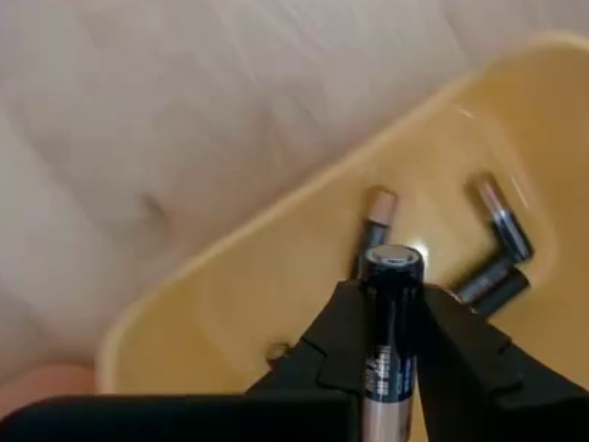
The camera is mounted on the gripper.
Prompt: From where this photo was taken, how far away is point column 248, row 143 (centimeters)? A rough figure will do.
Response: 21 cm

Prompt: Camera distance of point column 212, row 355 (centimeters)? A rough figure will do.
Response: 23 cm

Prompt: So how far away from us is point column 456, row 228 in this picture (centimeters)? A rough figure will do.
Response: 23 cm

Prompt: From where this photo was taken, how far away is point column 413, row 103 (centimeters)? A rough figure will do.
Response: 22 cm

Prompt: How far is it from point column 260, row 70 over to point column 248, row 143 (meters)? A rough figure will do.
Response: 0.03 m

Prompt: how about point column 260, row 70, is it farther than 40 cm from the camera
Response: no

